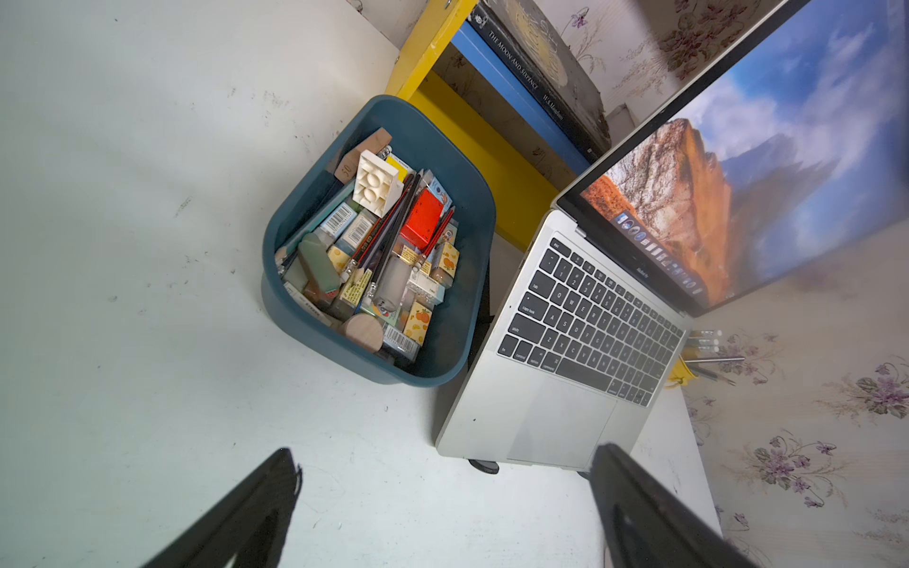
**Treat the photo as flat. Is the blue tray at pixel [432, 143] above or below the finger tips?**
above

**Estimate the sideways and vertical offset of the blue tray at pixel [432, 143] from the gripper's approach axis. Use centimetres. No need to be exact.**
left 2 centimetres / up 6 centimetres

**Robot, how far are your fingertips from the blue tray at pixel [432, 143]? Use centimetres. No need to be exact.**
31 centimetres

